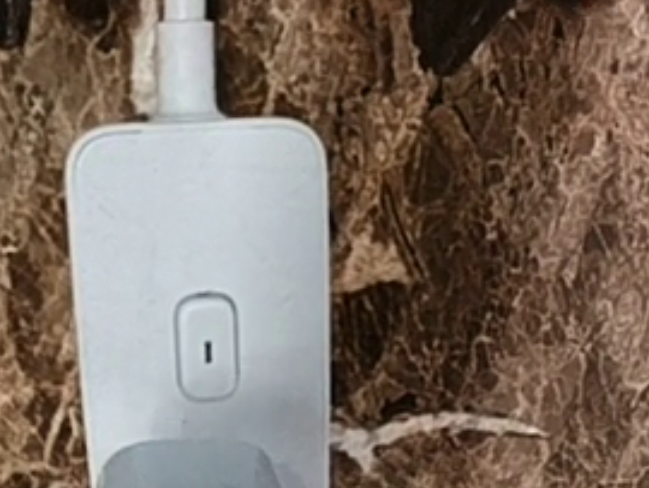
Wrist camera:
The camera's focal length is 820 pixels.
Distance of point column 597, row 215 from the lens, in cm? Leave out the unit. 18.7
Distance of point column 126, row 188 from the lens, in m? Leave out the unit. 0.130
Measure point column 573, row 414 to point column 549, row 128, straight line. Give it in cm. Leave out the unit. 7.0
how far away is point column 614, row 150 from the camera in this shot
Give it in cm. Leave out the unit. 18.5
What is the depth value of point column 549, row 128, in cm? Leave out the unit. 17.9
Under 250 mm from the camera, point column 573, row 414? yes
